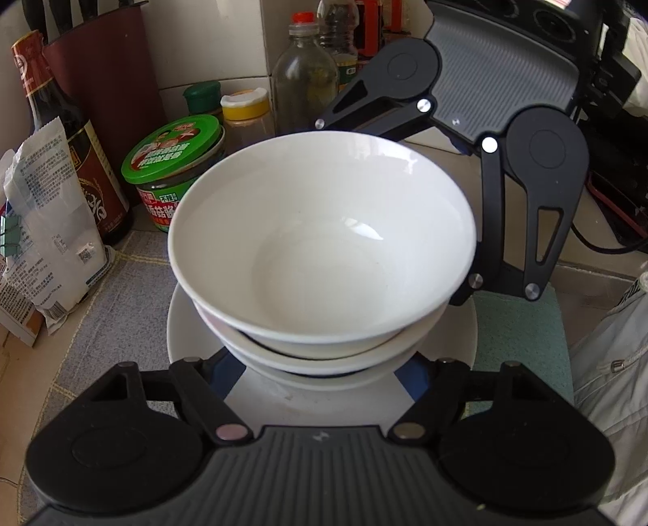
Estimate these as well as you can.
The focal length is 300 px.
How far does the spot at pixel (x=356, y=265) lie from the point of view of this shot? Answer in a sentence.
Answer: The spot at pixel (x=356, y=265) has a depth from the camera of 13.8 centimetres.
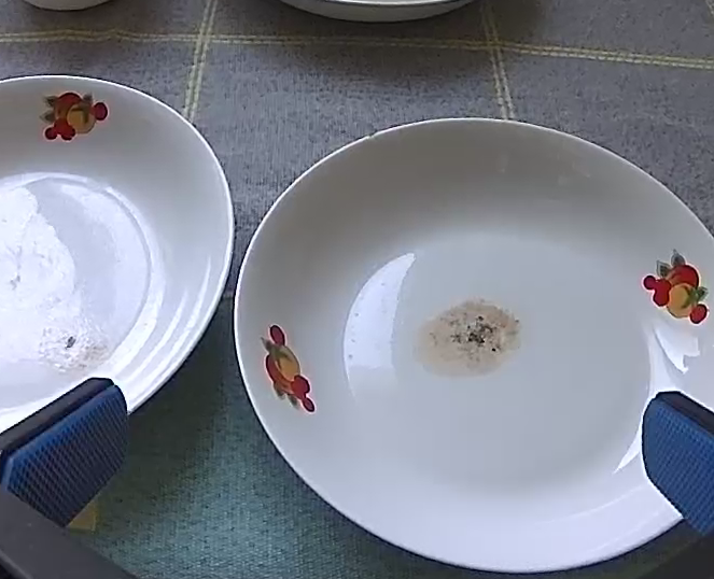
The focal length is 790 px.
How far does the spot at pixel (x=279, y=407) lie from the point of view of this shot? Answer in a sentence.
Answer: The spot at pixel (x=279, y=407) has a depth from the camera of 25.2 centimetres.
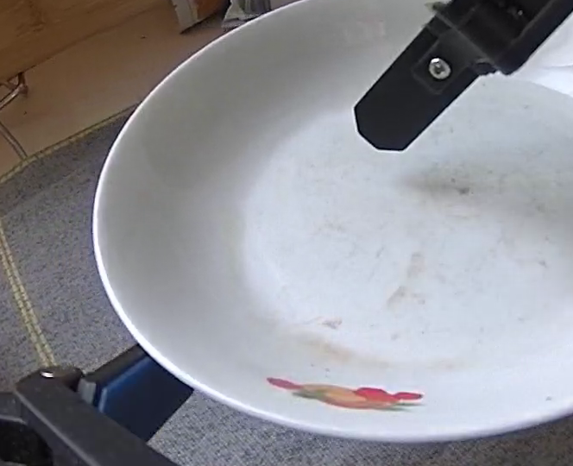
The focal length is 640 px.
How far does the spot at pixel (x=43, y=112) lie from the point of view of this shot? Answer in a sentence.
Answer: The spot at pixel (x=43, y=112) has a depth from the camera of 39.5 centimetres.
